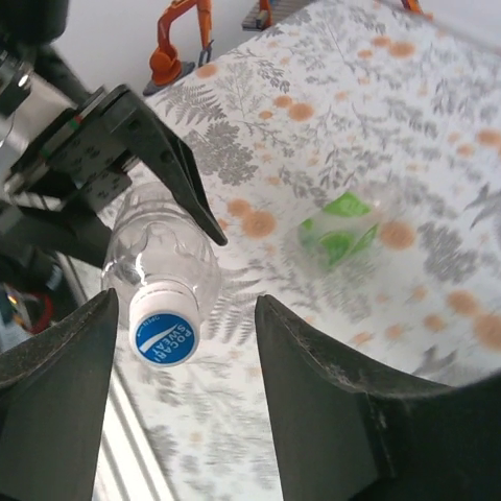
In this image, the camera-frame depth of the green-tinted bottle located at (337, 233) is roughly 46cm.
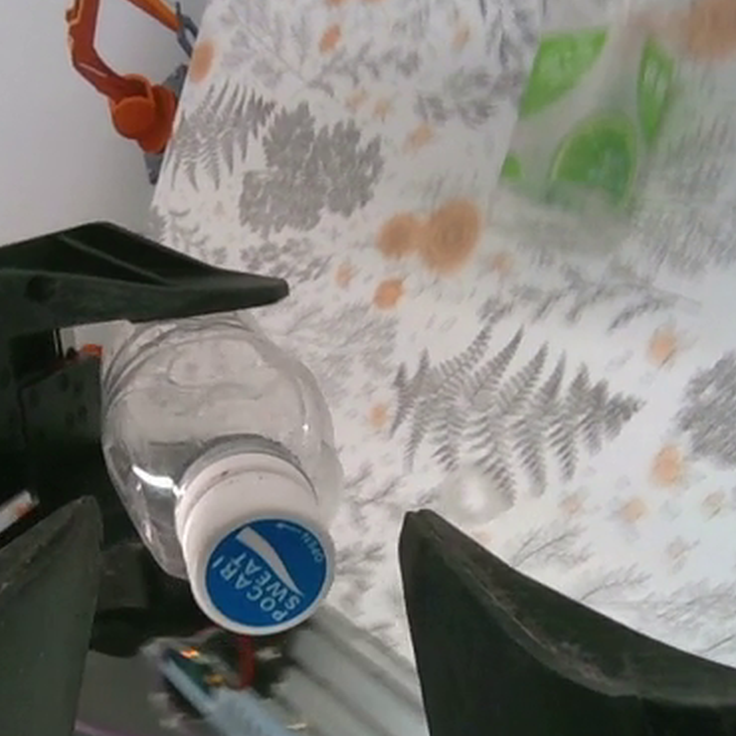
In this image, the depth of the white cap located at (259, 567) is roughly 15cm.
